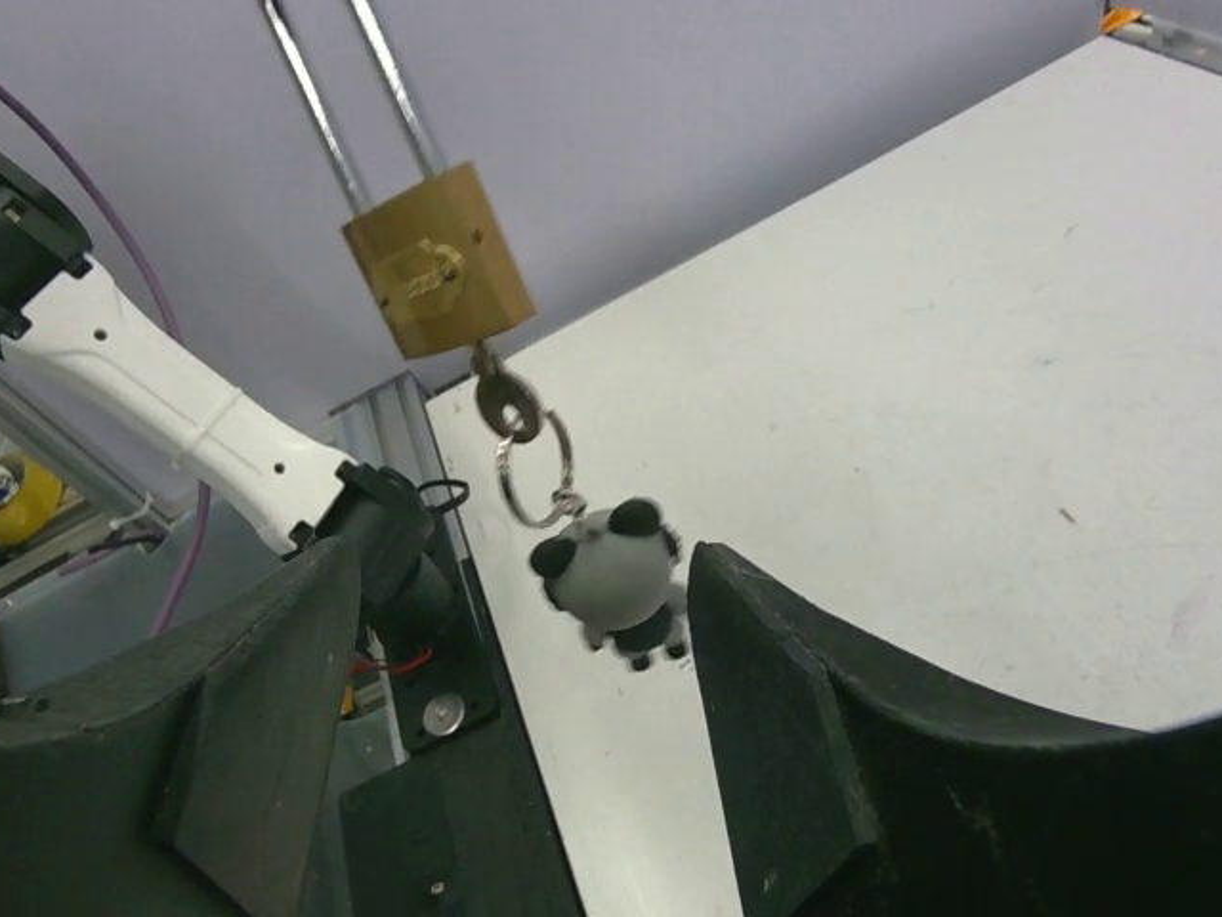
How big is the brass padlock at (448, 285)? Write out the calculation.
True size ≈ 2.5 cm
Edges: (404, 193), (476, 342)
Apparent size = √((476 - 404)² + (342 - 193)²) = 165 px
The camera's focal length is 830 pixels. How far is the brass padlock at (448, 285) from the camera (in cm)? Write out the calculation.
Depth = focal length · true size / apparent size = 830 · 2.5 / 165 = 12.6 cm
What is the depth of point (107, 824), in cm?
6.2
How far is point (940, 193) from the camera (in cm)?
69.3
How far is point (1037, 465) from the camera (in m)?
0.51
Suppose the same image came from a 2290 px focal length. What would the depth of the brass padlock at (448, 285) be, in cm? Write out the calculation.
Depth = focal length · true size / apparent size = 2290 · 2.5 / 165 = 34.7 cm
